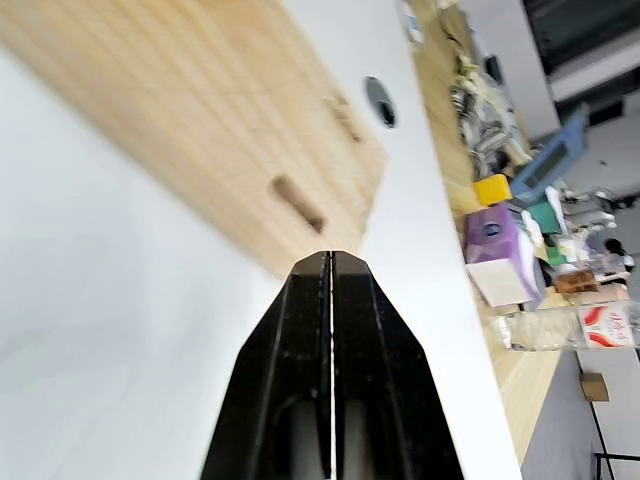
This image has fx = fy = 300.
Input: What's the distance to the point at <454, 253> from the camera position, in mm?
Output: 396 millimeters
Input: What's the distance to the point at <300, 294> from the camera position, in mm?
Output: 71 millimeters
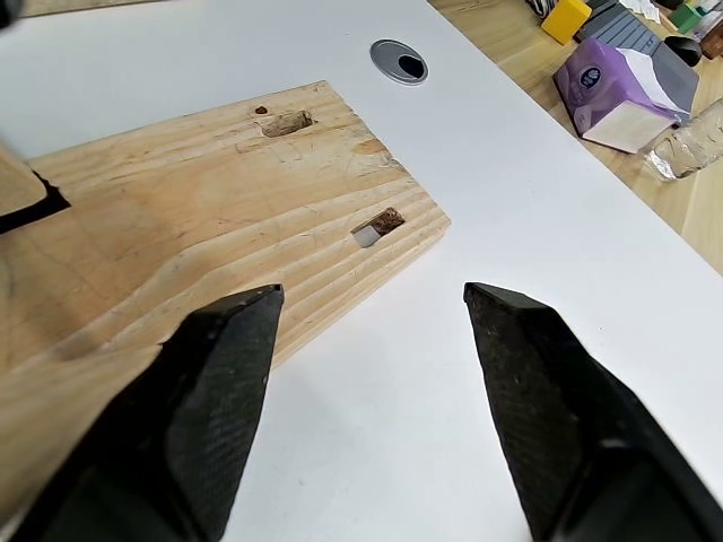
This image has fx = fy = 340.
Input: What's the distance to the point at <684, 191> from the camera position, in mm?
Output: 455 millimeters
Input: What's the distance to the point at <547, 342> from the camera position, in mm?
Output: 65 millimeters
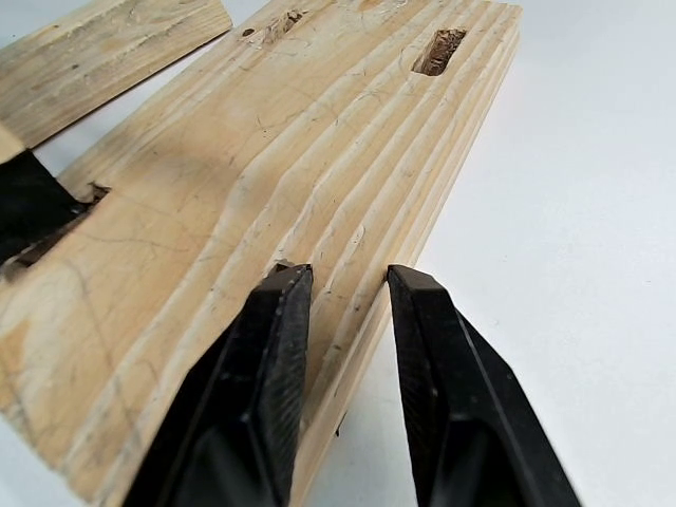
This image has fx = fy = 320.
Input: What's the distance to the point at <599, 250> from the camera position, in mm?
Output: 132 millimeters
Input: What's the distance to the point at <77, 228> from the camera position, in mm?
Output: 111 millimeters
